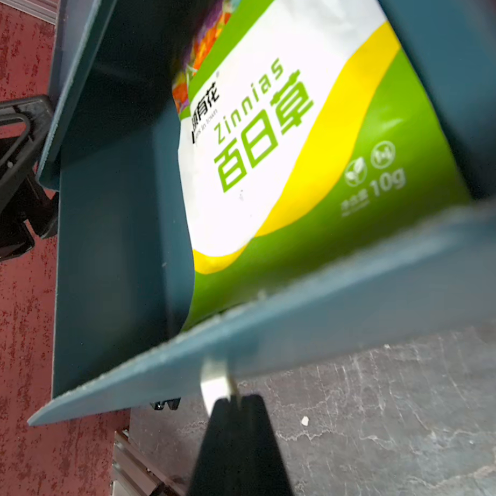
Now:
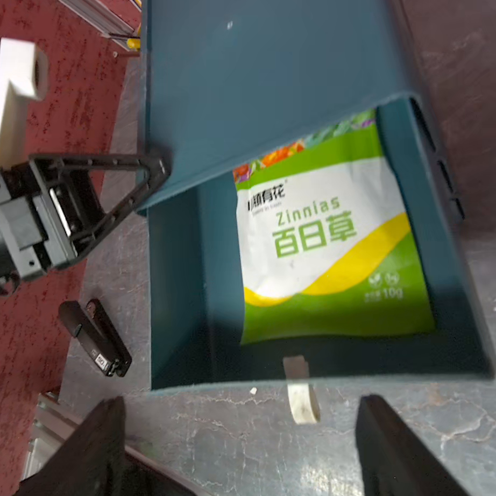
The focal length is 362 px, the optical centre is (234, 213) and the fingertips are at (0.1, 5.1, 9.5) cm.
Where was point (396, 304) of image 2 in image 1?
[395, 197]
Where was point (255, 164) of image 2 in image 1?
[188, 75]
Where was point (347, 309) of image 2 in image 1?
[317, 237]
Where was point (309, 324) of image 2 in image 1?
[267, 278]
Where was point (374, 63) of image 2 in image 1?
out of view
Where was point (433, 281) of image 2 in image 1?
[460, 123]
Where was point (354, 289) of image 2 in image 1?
[325, 202]
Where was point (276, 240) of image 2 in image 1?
[220, 167]
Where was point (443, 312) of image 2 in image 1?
[487, 177]
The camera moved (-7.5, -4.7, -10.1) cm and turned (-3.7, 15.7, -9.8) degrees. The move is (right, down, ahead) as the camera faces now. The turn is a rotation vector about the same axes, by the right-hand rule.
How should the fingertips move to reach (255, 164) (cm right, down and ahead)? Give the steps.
Same point in image 1: (188, 75)
Lens distortion: small
With the camera's turn undone = (188, 75) rotated by (3.7, -15.7, 9.8) degrees = (108, 21)
Disparity in x = 108 − 255 = -147 px
Pixels from centre = 108 − 234 = -126 px
Depth = (focal length × move right − pixels from centre × move ahead) / disparity = (362 × (-7.5) − (-126) × (-10.1)) / (-147) = (-2715 − 1272.6) / (-147) = -3987.6 / (-147) = 27.1 cm
Right of the camera ≈ 1.5 cm
Down from the camera ≈ -3.4 cm
Offset = (right, down, depth) − fingertips = (1.5, -3.4, 27.1) − (0.1, 5.1, 9.5) = (1.4, -8.5, 17.6) cm
Between the fingers? no
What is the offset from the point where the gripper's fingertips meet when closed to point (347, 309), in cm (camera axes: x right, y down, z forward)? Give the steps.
Same point in image 1: (317, 237)
Lens distortion: small
With the camera's turn undone = (317, 237) rotated by (3.7, -15.7, 9.8) degrees = (214, 218)
Disparity in x = 214 − 347 = -133 px
Pixels from centre = 214 − 234 = -20 px
Depth = (focal length × move right − pixels from centre × move ahead) / disparity = (362 × (-7.5) − (-20) × (-10.1)) / (-133) = (-2715 − 202) / (-133) = -2917 / (-133) = 21.9 cm
Right of the camera ≈ 6.9 cm
Down from the camera ≈ 5.4 cm
Offset = (right, down, depth) − fingertips = (6.9, 5.4, 21.9) − (0.1, 5.1, 9.5) = (6.8, 0.3, 12.4) cm
Between the fingers? no
